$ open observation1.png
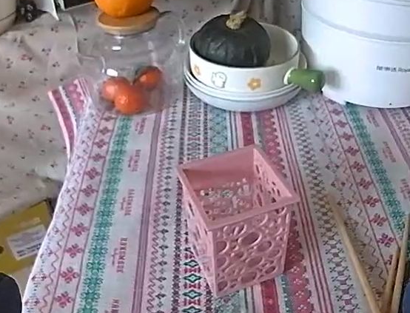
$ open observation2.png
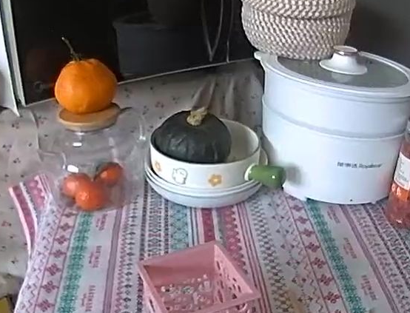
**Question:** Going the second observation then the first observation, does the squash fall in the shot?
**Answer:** No.

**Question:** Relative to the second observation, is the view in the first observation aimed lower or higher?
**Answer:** Lower.

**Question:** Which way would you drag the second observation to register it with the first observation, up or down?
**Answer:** Up.

